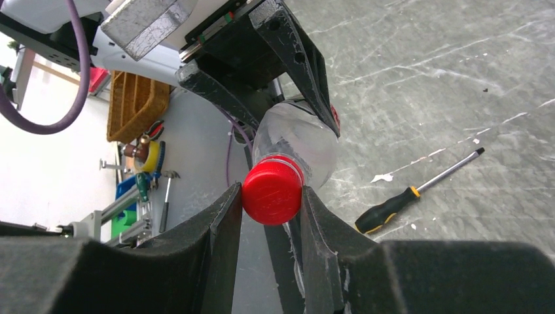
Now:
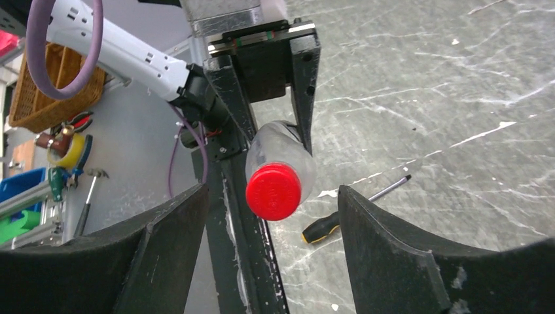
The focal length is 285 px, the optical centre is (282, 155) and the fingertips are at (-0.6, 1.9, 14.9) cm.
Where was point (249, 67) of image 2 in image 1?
[230, 57]
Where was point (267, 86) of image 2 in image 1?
[261, 67]
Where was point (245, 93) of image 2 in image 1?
[238, 85]
